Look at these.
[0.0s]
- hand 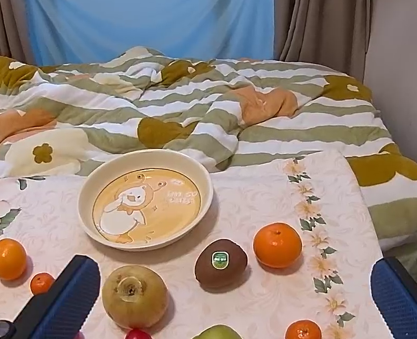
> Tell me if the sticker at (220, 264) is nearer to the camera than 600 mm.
Yep.
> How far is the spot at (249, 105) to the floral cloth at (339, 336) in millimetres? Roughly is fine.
801 mm.
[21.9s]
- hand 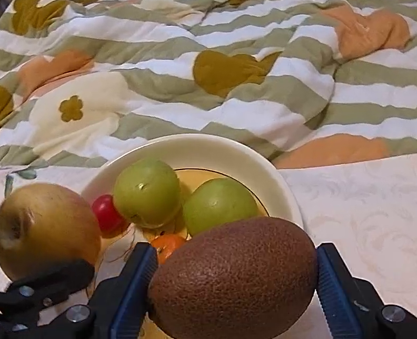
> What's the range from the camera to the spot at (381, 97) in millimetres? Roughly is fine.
552 mm.
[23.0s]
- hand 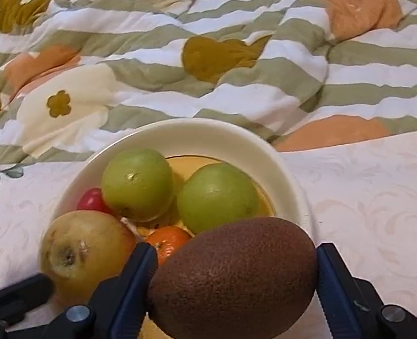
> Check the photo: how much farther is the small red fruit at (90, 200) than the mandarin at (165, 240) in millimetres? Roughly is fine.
42 mm.
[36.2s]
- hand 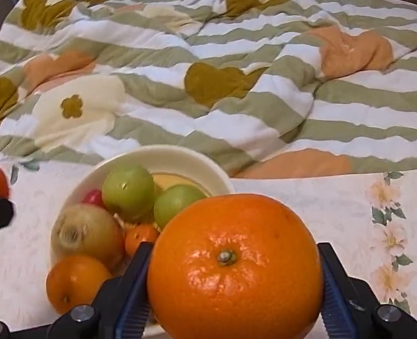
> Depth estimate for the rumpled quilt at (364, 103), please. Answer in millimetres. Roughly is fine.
641 mm.
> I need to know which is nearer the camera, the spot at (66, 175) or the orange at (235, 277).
The orange at (235, 277).
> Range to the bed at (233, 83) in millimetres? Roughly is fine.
691 mm.
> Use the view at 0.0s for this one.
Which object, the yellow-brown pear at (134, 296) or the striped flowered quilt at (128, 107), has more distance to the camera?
The striped flowered quilt.
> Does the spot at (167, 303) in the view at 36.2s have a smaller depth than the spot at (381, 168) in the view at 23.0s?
Yep.
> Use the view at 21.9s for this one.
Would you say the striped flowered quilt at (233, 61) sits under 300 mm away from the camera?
Nope.
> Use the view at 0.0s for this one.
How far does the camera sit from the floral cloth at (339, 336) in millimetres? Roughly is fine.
301 mm.
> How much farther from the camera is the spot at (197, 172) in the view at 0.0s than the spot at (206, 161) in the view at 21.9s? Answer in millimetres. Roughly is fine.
210 mm.
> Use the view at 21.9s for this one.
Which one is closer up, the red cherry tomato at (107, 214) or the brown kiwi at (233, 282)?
The brown kiwi.
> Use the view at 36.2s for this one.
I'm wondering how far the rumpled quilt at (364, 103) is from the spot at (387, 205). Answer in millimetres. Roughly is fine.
422 mm.
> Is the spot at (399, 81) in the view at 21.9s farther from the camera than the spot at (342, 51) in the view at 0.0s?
Nope.
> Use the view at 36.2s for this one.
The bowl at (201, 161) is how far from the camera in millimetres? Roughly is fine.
329 mm.
